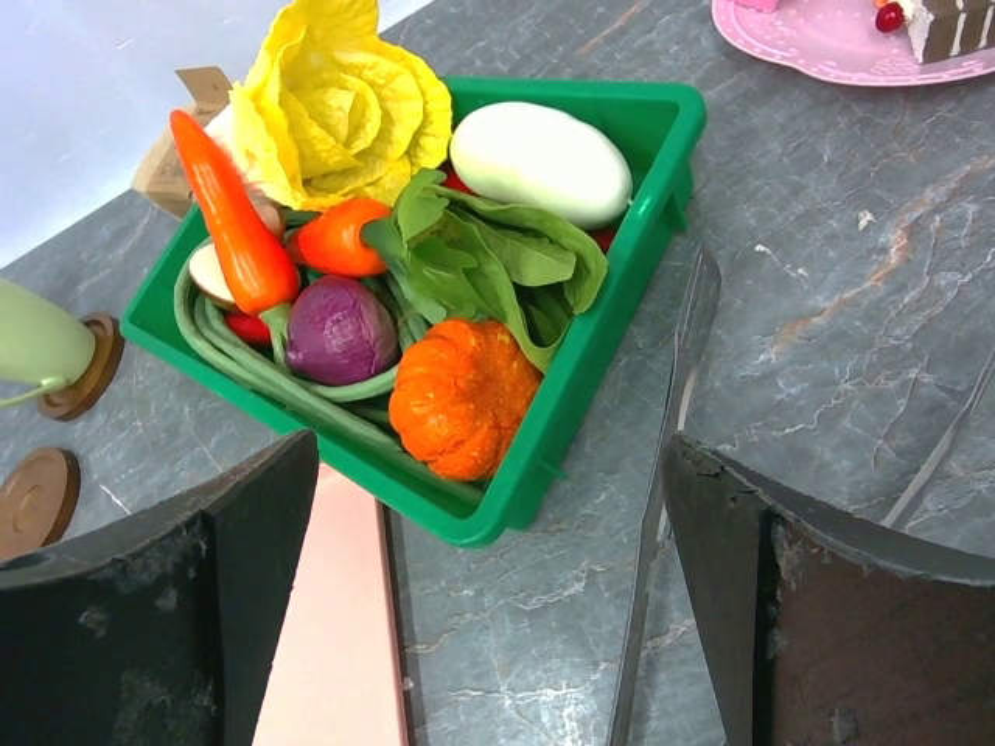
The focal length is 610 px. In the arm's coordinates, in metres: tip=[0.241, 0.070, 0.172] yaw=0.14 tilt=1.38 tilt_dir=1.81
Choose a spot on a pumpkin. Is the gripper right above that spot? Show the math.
Pumpkin: at (468, 381)
Where the gripper would land: (653, 555)
Offset right in the image ≈ -0.057 m
Offset up in the image ≈ 0.071 m
Image right, in the arm's axes = (cos(yaw), sin(yaw)) = (cos(0.14), sin(0.14)) = (0.990, 0.140)
Image up, in the arm's axes = (-sin(yaw), cos(yaw)) = (-0.140, 0.990)
Move = offset right * image right + offset up * image up = -0.057 * (0.990, 0.140) + 0.071 * (-0.140, 0.990) = (-0.066, 0.062) m
New position = tip + move = (0.241, 0.070) + (-0.066, 0.062) = (0.175, 0.132) m
Distance to move = sqrt((-0.066)^2 + 0.062^2) = 0.091 m
Lined up (within 0.02 m)? 0.091 >= 0.02, so no
